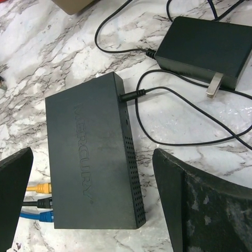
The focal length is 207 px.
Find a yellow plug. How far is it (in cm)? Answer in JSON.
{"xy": [38, 187], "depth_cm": 26.1}
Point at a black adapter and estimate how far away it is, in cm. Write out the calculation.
Position in the image: (206, 47)
Opposite edges: (168, 30), (244, 67)
Size in the image = √((244 − 168)² + (67 − 30)²) = 85 px
Real size ≈ 7.3 cm
Distance from the camera = focal length × real size / size in the image = 207 × 7.3 / 85 = 17.8 cm
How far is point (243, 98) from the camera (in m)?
0.18
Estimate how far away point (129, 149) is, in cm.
20.9
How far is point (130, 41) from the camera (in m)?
0.24
